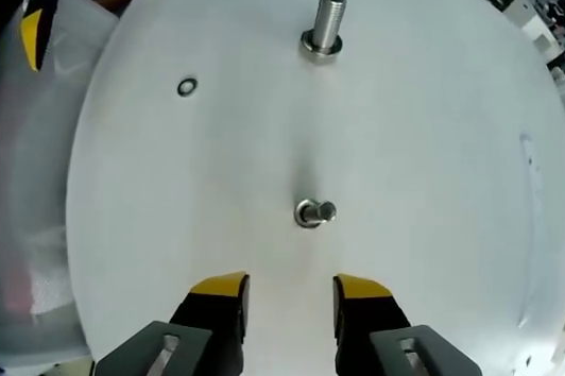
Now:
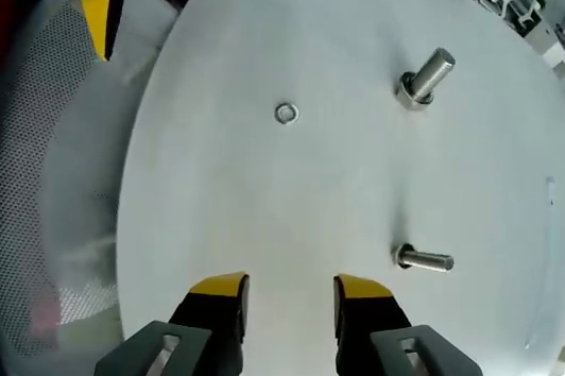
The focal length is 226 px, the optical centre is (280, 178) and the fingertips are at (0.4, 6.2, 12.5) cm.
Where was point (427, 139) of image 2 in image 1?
[338, 91]
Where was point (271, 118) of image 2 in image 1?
[174, 94]
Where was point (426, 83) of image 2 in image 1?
[326, 32]
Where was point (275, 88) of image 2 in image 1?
[181, 66]
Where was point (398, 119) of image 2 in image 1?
[303, 75]
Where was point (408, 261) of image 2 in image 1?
[313, 219]
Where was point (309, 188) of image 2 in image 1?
[205, 151]
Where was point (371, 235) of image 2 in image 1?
[269, 192]
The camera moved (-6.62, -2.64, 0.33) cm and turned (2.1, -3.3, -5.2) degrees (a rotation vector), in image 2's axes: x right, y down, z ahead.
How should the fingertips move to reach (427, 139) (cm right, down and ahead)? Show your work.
In image 1: (338, 91)
Lens distortion: too large to triangulate
Depth ~ 17.1 cm
Right of the camera ~ 13.2 cm
Down from the camera ~ -3.5 cm
From the fingertips = (right, down, depth) - fingertips = (13.2, -3.5, 17.1) - (0.4, 6.2, 12.5) = (12.8, -9.7, 4.6) cm
Between the fingers? no
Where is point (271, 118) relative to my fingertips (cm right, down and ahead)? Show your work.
In image 1: (174, 94)
Lens distortion: too large to triangulate
Depth ~ 17.4 cm
Right of the camera = (x - centre x) * depth / focal length = (271 - 280) * 17.4 / 226 = -0.7 cm
Down from the camera = (y - centre y) * depth / focal length = (118 - 178) * 17.4 / 226 = -4.6 cm
From the fingertips = (right, down, depth) - fingertips = (-0.7, -4.6, 17.4) - (0.4, 6.2, 12.5) = (-1.1, -10.8, 4.9) cm
Between the fingers? no
